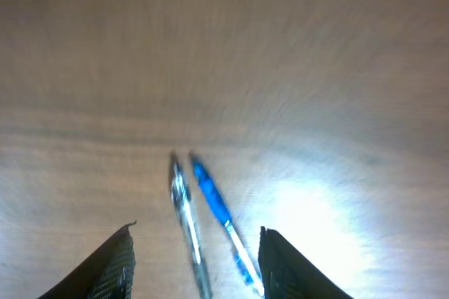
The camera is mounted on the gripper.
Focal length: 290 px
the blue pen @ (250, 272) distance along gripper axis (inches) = 4.2
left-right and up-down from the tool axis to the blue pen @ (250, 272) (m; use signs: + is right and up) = [0.044, -0.138]
